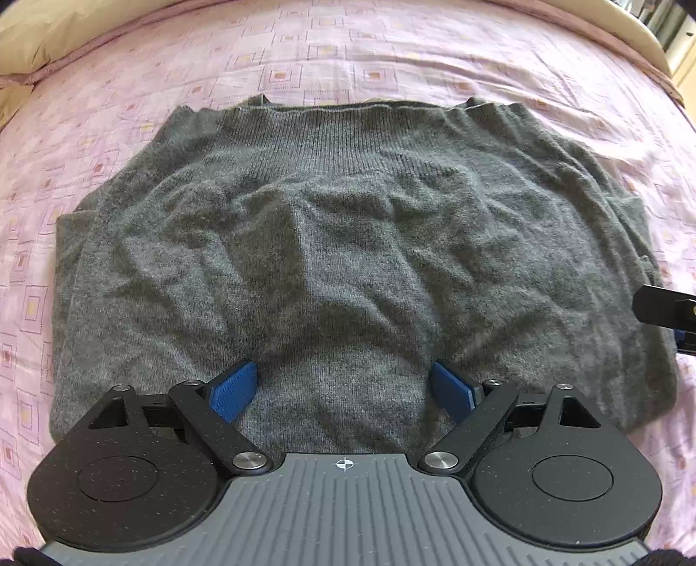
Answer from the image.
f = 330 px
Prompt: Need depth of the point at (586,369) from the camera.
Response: I'd say 5.5 in.

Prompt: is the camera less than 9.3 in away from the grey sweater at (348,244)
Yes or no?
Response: Yes

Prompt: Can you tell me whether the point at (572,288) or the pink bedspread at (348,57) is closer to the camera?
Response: That would be the point at (572,288).

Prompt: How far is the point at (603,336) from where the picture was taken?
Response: About 5.8 in.

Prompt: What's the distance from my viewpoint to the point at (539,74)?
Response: About 9.8 in.

